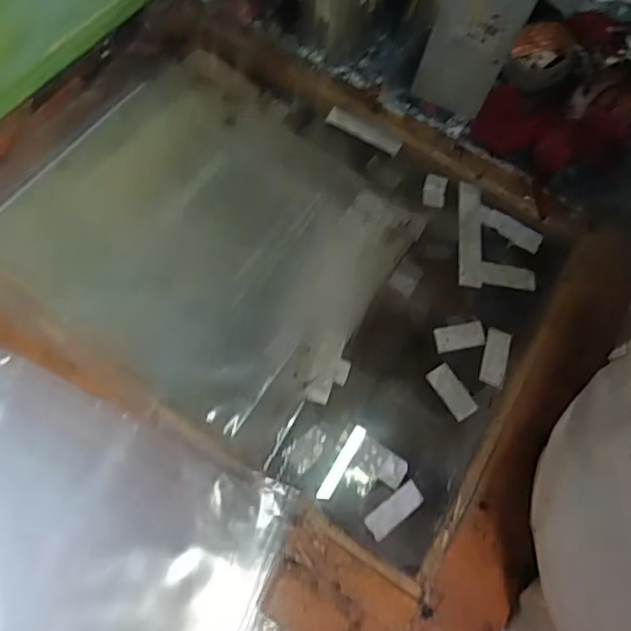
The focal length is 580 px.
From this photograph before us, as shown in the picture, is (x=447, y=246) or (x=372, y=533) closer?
(x=372, y=533)

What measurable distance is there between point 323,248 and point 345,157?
127 mm

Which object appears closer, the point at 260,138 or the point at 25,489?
the point at 25,489

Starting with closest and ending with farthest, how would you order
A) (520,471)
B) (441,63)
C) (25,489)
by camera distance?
(25,489) → (520,471) → (441,63)

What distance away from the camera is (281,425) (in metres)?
0.580

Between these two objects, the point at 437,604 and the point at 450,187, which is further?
the point at 450,187

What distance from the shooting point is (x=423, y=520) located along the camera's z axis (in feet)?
1.814

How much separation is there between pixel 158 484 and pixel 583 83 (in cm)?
69.4

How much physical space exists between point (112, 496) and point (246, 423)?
0.429 ft

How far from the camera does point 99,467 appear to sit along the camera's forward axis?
530 millimetres

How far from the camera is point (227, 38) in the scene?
71.9cm

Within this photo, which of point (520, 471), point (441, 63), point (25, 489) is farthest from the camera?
point (441, 63)

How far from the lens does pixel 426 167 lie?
2.252ft

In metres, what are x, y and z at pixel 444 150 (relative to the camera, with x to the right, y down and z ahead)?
(0.160, -0.205, 0.700)

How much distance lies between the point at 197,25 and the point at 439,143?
0.340m

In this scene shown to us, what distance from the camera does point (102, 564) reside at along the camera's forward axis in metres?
0.506

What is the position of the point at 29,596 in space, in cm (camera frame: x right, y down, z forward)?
(-22.5, 21.9, 48.9)

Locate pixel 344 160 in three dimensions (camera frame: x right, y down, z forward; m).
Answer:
(0.036, -0.189, 0.688)

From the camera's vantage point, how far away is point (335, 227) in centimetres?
65.4

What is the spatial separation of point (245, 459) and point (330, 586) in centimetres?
12.9

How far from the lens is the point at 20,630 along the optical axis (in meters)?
0.481

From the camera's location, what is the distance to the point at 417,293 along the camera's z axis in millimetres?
636

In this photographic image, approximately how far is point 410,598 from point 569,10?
0.724 metres
